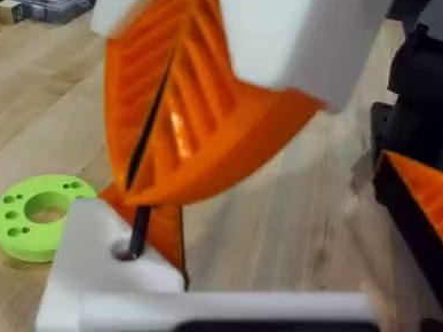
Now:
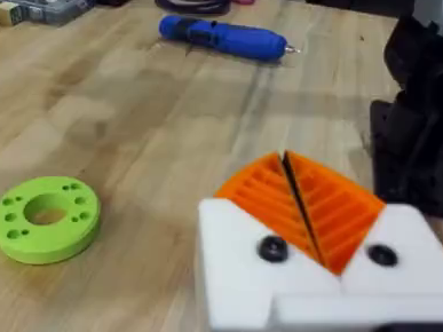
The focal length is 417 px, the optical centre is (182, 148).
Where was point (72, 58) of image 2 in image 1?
[73, 57]
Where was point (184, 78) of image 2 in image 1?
hidden
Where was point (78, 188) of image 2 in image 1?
[78, 186]
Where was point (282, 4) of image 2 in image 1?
hidden
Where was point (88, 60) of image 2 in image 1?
[89, 58]
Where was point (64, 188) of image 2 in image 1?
[65, 186]
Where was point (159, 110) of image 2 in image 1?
hidden
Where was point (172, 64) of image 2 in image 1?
hidden
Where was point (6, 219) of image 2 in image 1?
[6, 216]
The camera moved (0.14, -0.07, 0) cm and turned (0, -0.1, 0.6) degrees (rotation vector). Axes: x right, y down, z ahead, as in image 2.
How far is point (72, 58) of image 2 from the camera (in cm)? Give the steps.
Match in image 1: (73, 57)
Lens distortion: small
Corrected for the turn = (73, 57) rotated by (0, 0.1, -0.6) degrees = (73, 58)
Parallax in x = 73 - 72 = 1 px, too small to triangulate
Depth by eye ~ 61.6 cm
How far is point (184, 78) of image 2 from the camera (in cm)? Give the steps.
Match in image 1: hidden, so can't triangulate
Depth by eye ~ 59.5 cm
